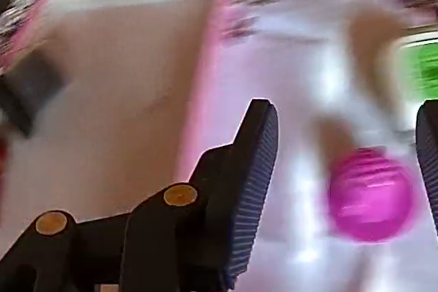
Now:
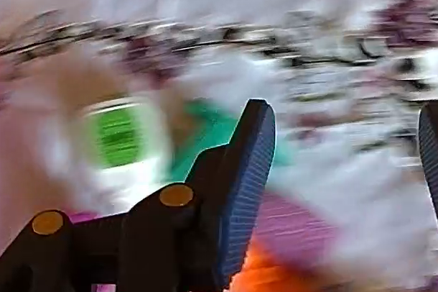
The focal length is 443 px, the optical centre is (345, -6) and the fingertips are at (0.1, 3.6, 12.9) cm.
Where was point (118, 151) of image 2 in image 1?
out of view
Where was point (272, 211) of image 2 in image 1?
out of view
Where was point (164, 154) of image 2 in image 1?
out of view
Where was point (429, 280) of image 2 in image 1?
out of view
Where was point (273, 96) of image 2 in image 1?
out of view
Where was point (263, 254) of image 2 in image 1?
out of view
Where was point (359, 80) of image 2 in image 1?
out of view
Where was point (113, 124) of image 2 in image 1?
[433, 57]
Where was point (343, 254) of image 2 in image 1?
out of view
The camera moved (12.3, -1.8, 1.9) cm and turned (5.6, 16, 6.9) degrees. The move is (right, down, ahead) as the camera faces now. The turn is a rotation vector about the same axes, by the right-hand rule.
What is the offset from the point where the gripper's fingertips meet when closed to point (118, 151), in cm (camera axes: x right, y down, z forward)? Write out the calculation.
Same point in image 1: out of view, so can't triangulate
Depth ≈ 22.0 cm
Right of the camera ≈ -13.1 cm
Down from the camera ≈ 9.0 cm
From the fingertips = (right, down, depth) − fingertips = (-13.1, 9.0, 22.0) − (0.1, 3.6, 12.9) = (-13.2, 5.4, 9.1) cm
Between the fingers? no
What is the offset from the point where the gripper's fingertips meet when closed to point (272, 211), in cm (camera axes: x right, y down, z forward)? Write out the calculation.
Same point in image 1: out of view, so can't triangulate
Depth ≈ 21.4 cm
Right of the camera ≈ -3.9 cm
Down from the camera ≈ 11.6 cm
From the fingertips = (right, down, depth) − fingertips = (-3.9, 11.6, 21.4) − (0.1, 3.6, 12.9) = (-4.0, 8.0, 8.5) cm
Between the fingers? no
